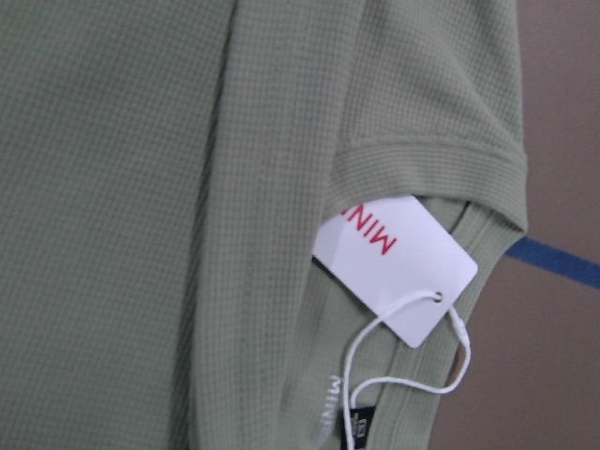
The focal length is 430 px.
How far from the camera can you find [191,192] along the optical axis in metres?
0.134

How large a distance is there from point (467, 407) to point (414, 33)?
5.55 inches

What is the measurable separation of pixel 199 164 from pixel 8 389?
84 millimetres

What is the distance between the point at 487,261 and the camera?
165mm

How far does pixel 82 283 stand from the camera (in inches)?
5.00

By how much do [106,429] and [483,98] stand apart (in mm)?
171

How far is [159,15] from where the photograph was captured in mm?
131

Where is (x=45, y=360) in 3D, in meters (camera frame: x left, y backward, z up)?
(0.074, -0.125, -0.040)

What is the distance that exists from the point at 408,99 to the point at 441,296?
0.072 meters

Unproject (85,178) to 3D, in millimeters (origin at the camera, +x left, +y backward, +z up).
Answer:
(63, -127, 13)

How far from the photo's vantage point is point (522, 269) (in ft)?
0.568

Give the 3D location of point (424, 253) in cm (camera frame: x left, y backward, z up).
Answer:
(-4.4, -15.7, -1.1)

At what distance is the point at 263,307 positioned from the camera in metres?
0.140

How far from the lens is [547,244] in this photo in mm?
176

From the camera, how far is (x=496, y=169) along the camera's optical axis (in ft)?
0.523

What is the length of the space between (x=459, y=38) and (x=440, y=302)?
9.7 cm

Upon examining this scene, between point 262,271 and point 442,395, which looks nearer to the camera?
point 262,271

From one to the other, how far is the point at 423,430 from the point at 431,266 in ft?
0.201

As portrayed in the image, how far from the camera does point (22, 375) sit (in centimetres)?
12.3

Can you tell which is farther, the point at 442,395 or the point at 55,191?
the point at 442,395

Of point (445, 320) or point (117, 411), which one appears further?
point (445, 320)
